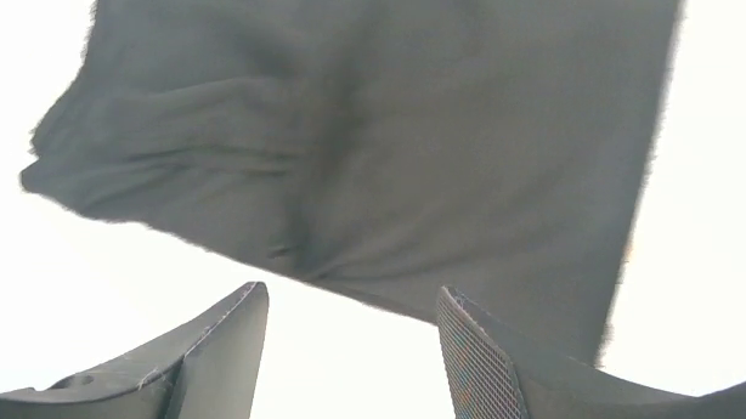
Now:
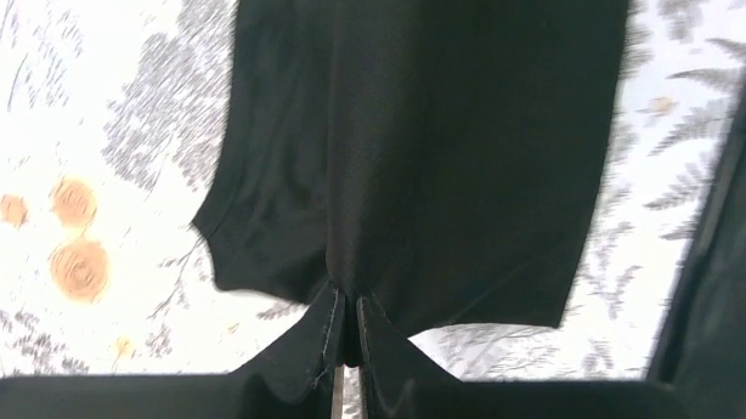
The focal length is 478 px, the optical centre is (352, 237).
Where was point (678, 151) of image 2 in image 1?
out of view
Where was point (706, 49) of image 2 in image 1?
out of view
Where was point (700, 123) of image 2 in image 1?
out of view
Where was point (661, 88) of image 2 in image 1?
out of view
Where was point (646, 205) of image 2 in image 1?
out of view
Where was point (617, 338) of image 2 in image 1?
out of view
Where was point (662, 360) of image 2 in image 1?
out of view
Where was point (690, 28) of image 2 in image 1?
out of view
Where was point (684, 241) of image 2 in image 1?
out of view
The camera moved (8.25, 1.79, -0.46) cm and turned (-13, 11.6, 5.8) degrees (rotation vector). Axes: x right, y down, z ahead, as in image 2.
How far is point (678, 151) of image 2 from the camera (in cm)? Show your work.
In image 1: out of view, so can't triangulate
Depth by eye ≈ 26.2 cm
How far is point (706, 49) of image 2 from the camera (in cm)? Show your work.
In image 1: out of view, so can't triangulate
Depth by eye ≈ 25.7 cm
